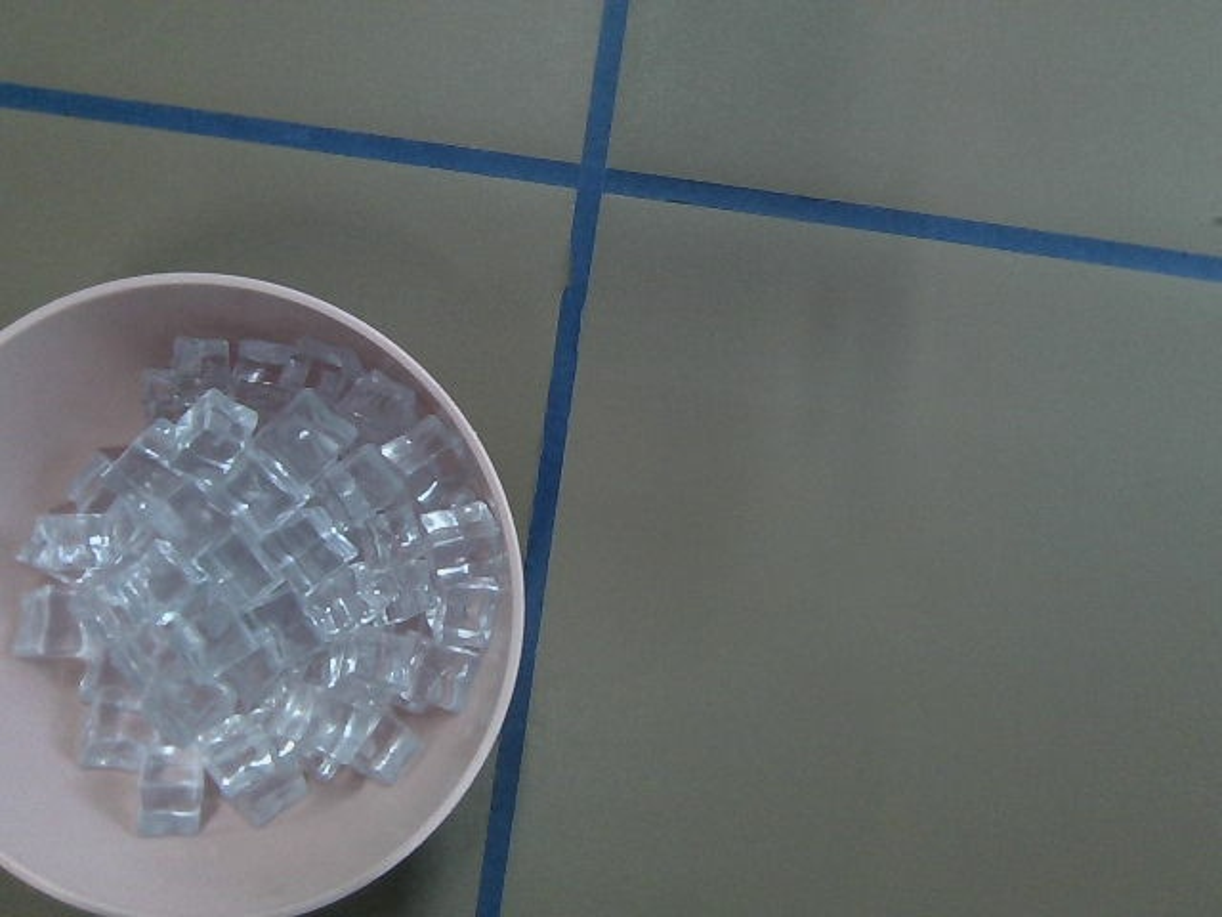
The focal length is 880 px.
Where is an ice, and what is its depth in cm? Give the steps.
Location: (172, 774)
Endpoints: (170, 746), (170, 833)
Size in the image = 833 − 746 = 87 px
Physical size ≈ 3.0 cm
Distance = focal length × physical size ÷ size in the image = 880 × 3.0 ÷ 87 = 30.3 cm
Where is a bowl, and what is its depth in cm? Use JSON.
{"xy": [73, 358], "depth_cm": 29.1}
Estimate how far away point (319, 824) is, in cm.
31.6
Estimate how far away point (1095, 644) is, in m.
0.37
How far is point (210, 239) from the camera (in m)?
0.36
